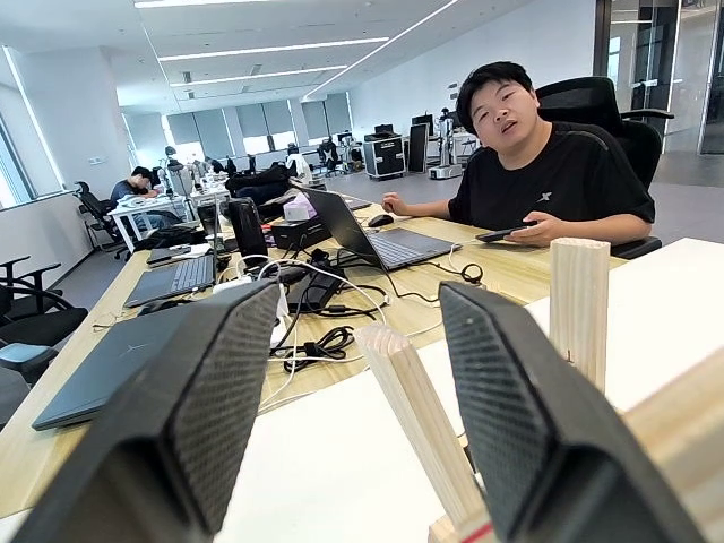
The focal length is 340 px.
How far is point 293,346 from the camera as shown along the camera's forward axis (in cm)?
62.2

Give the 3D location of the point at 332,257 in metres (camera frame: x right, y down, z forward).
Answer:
(-0.088, -0.073, 1.078)

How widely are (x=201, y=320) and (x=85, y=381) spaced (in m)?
0.695

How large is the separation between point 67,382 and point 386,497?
0.590 meters

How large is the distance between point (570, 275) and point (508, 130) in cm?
76.4

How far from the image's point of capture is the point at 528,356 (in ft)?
0.203

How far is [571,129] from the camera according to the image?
2.936 feet

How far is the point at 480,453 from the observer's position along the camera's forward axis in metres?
0.076

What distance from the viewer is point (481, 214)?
43.82 inches

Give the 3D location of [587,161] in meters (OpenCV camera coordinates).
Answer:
(0.566, -0.295, 0.853)

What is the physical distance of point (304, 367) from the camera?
566 millimetres

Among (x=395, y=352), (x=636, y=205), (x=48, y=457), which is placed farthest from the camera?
(x=636, y=205)

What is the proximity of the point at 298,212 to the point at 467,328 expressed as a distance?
1.225 m

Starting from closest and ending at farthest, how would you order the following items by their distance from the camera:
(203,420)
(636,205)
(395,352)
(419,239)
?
(203,420)
(395,352)
(636,205)
(419,239)

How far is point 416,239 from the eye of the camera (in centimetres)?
109.9

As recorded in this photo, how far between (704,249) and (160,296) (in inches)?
51.55

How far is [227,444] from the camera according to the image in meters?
0.071

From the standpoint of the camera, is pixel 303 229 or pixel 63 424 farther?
pixel 303 229

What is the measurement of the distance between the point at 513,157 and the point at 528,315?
1038 millimetres

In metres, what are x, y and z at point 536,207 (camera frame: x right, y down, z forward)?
(0.485, -0.199, 0.941)

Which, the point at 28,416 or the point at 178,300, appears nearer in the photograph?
the point at 28,416

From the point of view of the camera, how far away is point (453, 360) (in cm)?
9.3

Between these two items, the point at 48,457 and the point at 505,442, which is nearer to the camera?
the point at 505,442
